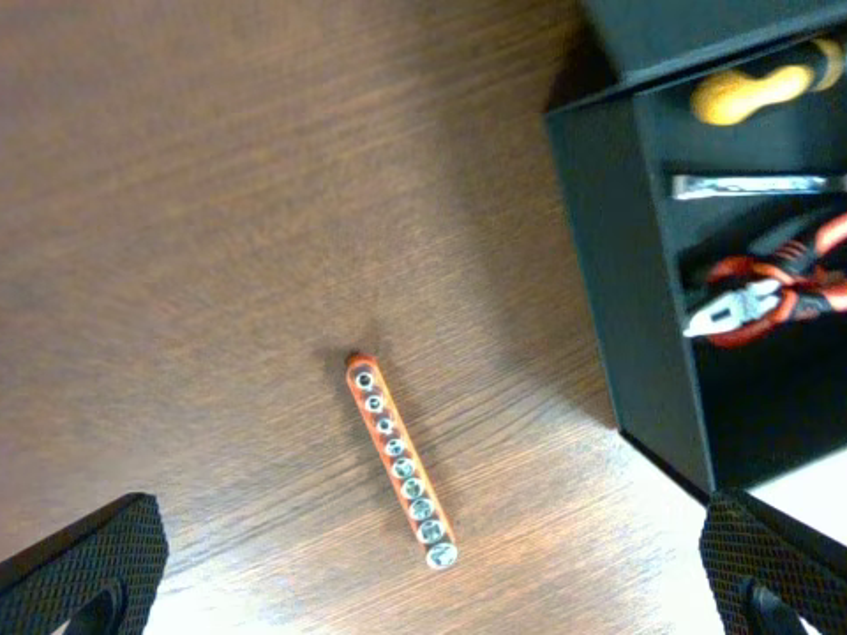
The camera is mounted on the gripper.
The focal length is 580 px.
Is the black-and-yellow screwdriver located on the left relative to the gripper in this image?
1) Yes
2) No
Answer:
2)
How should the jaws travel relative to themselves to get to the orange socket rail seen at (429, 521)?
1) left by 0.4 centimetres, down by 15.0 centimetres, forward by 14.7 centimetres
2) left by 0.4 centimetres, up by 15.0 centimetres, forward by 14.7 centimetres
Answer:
1)
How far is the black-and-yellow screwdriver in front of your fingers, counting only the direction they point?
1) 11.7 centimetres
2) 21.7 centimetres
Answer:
2)
